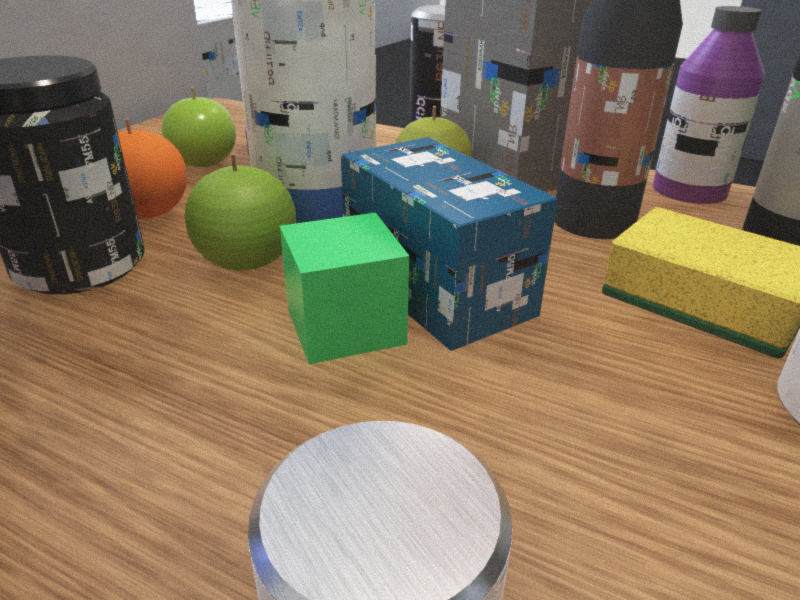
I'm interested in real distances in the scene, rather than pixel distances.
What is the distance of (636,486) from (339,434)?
12.4cm

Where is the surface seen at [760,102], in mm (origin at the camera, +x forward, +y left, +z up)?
(2438, -1390, 761)

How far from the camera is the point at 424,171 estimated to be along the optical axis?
351 millimetres

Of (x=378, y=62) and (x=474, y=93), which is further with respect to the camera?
(x=378, y=62)

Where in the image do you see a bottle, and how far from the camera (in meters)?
[711, 110], 0.463 meters

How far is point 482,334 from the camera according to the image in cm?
33.9

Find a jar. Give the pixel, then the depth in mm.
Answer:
[62,179], 338 mm

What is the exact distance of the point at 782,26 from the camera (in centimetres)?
229.5

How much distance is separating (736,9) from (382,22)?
431.9cm

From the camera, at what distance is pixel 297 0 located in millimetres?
353

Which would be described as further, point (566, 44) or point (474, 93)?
point (474, 93)

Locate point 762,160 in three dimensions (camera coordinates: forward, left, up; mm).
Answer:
(2528, -1449, 558)

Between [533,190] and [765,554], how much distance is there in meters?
0.190

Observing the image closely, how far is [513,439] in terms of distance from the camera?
0.278 m

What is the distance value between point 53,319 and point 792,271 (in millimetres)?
402

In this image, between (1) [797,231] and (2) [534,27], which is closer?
(1) [797,231]

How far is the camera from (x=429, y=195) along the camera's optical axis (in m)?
0.322

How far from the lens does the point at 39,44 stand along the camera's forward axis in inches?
22.67

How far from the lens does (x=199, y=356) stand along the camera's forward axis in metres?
0.326
